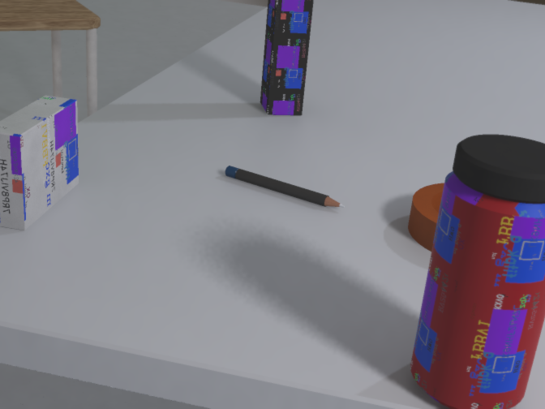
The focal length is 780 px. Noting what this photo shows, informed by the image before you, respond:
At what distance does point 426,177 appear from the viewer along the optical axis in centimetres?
72.4

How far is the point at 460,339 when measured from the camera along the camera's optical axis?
0.390 meters

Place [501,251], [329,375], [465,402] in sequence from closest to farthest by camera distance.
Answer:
[501,251] → [465,402] → [329,375]

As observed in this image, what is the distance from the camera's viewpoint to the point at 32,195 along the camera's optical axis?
56.2 centimetres

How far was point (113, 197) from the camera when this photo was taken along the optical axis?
62.4 cm

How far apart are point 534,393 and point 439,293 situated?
0.310 feet

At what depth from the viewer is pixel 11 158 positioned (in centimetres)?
53.8

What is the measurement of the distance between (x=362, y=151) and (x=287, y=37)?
15.3 centimetres

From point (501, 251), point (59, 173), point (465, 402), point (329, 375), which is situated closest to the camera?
point (501, 251)

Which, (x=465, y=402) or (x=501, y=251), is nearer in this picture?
(x=501, y=251)

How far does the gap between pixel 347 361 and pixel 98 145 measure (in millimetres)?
377

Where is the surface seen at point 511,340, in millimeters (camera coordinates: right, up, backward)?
(120, -68, -384)

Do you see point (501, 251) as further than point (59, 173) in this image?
No

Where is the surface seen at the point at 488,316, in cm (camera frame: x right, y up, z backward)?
(10.7, -5.5, -37.9)

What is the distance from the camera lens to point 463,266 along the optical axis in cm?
37.7

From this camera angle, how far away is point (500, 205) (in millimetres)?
359

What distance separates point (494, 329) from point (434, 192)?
25.7cm

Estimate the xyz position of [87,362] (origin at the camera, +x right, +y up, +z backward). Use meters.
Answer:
(-0.106, -0.090, -0.450)

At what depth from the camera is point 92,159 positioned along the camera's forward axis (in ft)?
2.278

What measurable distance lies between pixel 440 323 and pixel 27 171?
0.311 m

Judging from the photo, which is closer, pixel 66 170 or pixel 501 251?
pixel 501 251

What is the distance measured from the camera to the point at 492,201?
0.361 meters

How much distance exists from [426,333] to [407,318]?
0.085 metres
